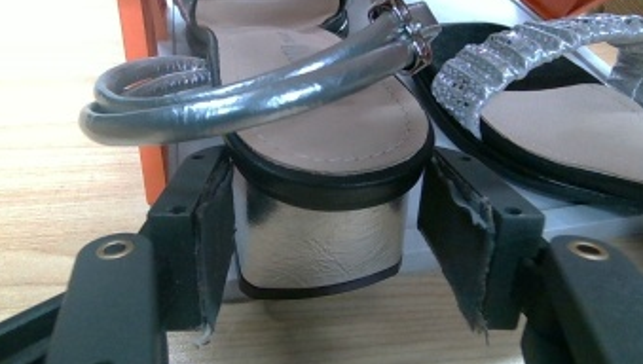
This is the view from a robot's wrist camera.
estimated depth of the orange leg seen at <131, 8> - 122 millimetres
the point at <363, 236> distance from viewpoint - 91 millimetres
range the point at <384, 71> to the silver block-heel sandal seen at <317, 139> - 23 millimetres
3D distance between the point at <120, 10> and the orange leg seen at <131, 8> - 4 millimetres
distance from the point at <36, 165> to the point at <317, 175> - 136 millimetres
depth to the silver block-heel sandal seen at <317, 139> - 88 millimetres
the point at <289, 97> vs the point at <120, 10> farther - The point at <120, 10>
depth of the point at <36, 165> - 157 millimetres
